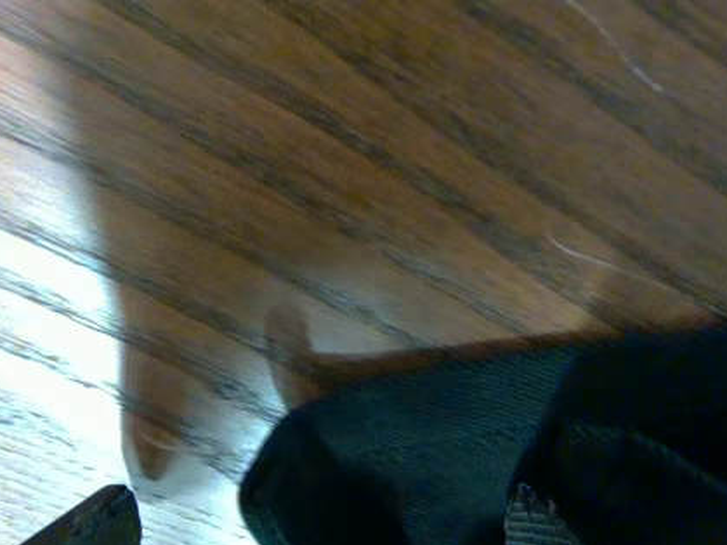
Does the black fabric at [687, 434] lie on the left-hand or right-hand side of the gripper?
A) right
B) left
A)

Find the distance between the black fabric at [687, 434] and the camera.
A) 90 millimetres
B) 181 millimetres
A)

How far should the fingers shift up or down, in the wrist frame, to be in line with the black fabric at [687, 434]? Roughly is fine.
15 millimetres up

